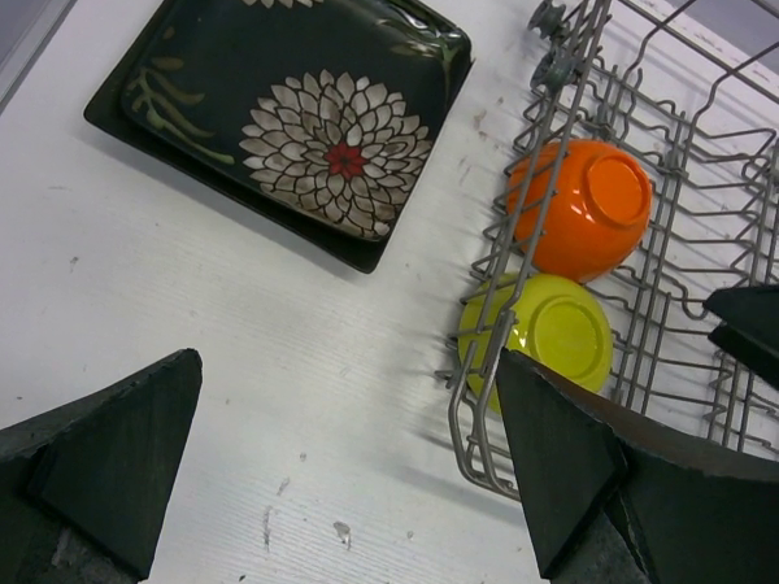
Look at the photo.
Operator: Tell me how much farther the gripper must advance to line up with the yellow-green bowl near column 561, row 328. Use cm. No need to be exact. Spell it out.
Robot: Thirteen centimetres.
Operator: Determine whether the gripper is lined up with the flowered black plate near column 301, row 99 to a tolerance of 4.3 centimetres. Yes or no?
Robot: No.
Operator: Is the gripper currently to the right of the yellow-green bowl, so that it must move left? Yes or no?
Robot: No.
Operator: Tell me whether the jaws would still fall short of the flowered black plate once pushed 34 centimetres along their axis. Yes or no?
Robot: No.
